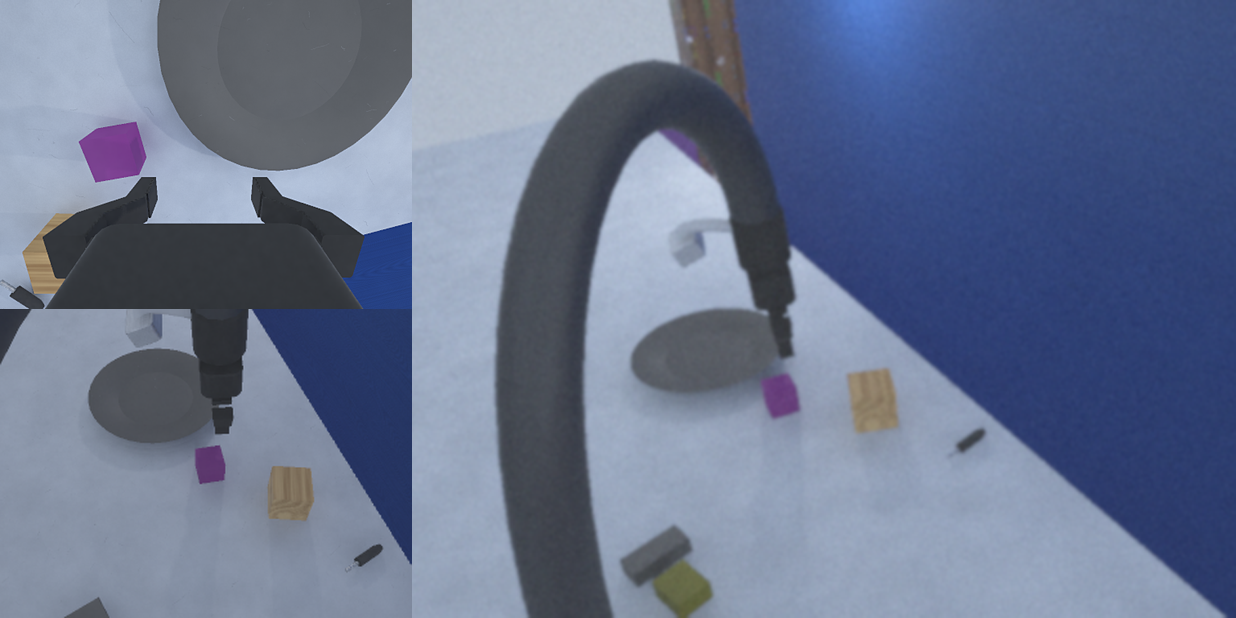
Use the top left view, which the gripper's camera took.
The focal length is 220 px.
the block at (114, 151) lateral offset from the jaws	6.1 centimeters to the left
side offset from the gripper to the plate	6.0 centimeters to the right
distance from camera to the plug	22.5 centimeters
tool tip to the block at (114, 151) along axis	1.3 centimeters
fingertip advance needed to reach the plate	4.7 centimeters
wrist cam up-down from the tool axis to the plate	7.1 centimeters up
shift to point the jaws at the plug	18.8 centimeters to the left, 14.5 centimeters down
